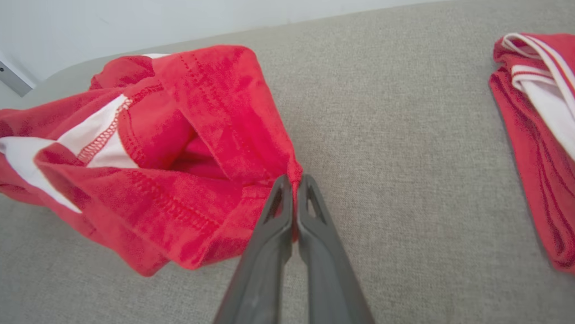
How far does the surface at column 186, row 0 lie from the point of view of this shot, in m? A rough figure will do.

That's 0.53 metres.

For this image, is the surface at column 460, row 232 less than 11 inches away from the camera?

Yes

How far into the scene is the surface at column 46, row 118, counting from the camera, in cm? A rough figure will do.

Close to 18 centimetres.

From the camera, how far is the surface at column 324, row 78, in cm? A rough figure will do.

I'd estimate 22 centimetres.

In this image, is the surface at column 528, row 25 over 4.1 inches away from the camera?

Yes

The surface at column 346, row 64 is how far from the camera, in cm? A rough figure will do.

23 centimetres.

